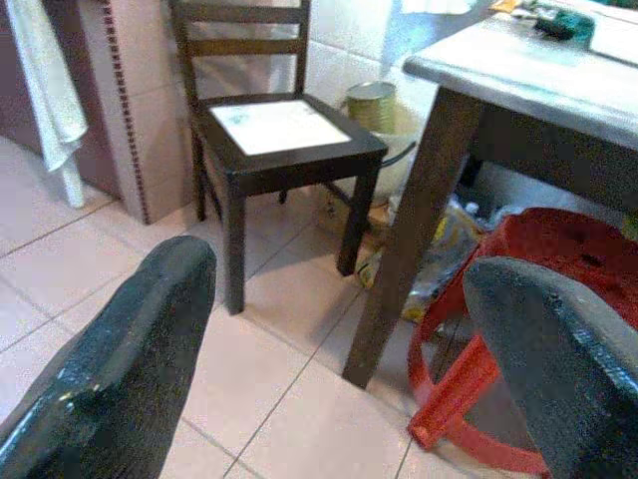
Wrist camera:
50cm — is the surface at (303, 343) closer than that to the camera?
no

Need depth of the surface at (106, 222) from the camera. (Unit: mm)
1161mm

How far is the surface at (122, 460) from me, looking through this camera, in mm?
62mm

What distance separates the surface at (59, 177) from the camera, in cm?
127.1cm

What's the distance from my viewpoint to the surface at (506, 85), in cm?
43.4cm

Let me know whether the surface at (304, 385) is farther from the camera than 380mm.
yes

